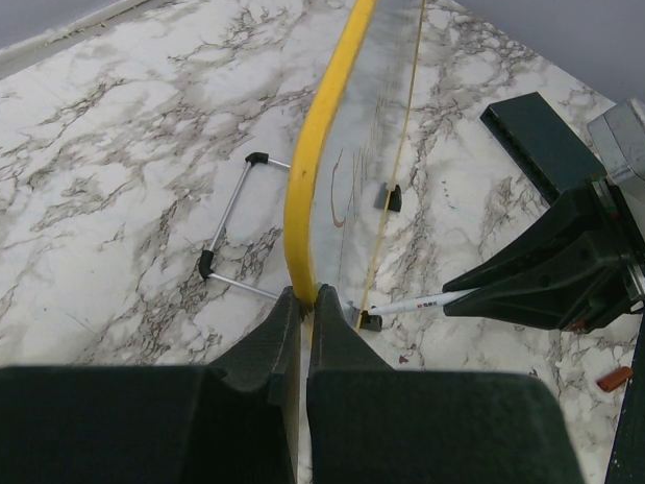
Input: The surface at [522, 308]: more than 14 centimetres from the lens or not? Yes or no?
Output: Yes
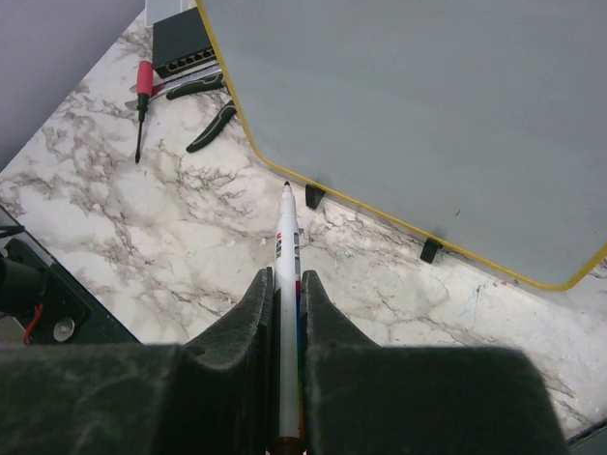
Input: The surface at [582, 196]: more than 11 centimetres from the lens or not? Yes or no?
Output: Yes
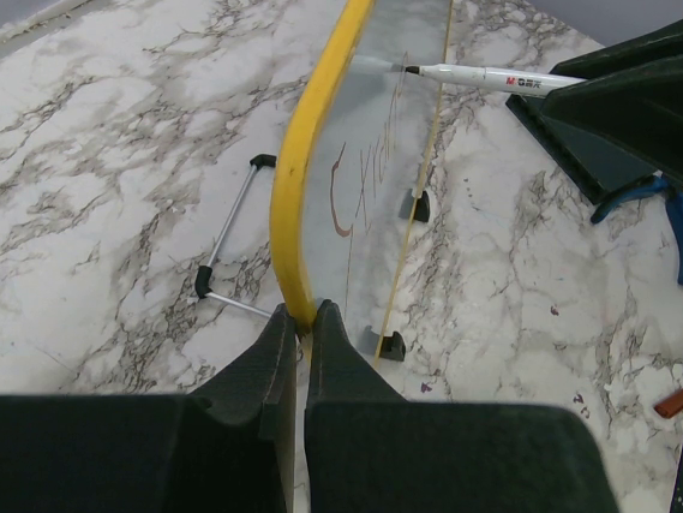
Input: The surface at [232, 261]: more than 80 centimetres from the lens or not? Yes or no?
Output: No
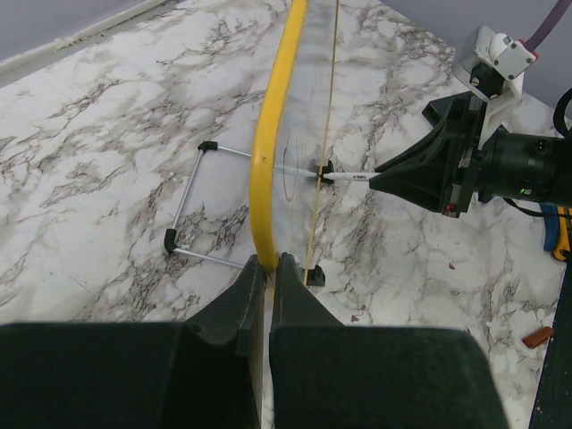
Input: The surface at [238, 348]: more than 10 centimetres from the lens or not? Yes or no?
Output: No
